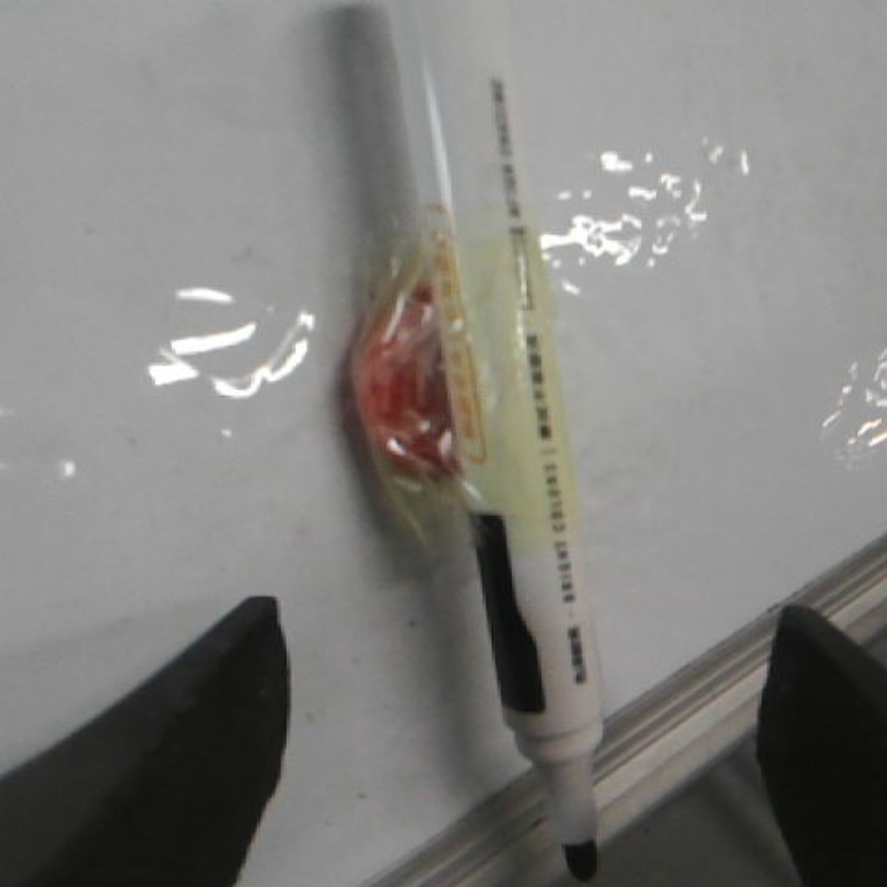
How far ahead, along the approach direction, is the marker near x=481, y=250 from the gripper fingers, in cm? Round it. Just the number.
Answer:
3
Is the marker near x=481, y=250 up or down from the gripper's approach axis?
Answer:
up
